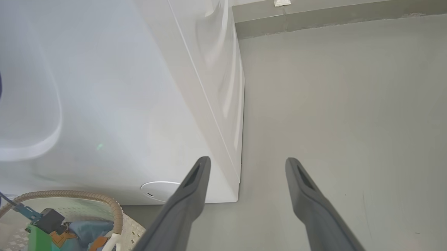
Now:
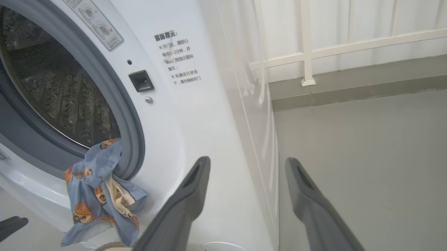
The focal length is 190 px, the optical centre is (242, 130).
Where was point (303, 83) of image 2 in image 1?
[276, 2]
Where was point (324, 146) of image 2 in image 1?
[295, 76]
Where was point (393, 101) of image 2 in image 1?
[374, 26]
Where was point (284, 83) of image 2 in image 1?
[254, 4]
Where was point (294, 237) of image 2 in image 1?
[257, 172]
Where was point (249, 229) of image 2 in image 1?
[192, 161]
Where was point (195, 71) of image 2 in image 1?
out of view
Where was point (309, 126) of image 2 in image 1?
[280, 55]
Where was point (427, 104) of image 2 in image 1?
[409, 29]
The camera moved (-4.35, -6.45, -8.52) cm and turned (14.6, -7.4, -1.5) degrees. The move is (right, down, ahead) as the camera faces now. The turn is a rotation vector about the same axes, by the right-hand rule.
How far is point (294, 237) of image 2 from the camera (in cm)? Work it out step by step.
Same point in image 1: (257, 172)
Lens distortion: small
Corrected for the turn = (257, 172) rotated by (-14.6, 7.4, 1.5) degrees = (283, 229)
Parallax in x = 283 − 294 = -11 px
Pixels from centre = 283 − 242 = 41 px
Depth = (focal length × move right − pixels from centre × move ahead) ÷ parallax = (190 × (-4.35) − 41 × (-8.52)) ÷ (-11) = (-826.5 − (-349.32)) ÷ (-11) = -477.18 ÷ (-11) = 43.4 cm
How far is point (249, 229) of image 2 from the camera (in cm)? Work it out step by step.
Same point in image 1: (192, 161)
Lens distortion: small
Corrected for the turn = (192, 161) rotated by (-14.6, 7.4, 1.5) degrees = (213, 211)
Parallax in x = 213 − 249 = -36 px
Pixels from centre = 213 − 242 = -29 px
Depth = (focal length × move right − pixels from centre × move ahead) ÷ parallax = (190 × (-4.35) − (-29) × (-8.52)) ÷ (-36) = (-826.5 − 247.08) ÷ (-36) = -1073.58 ÷ (-36) = 29.8 cm
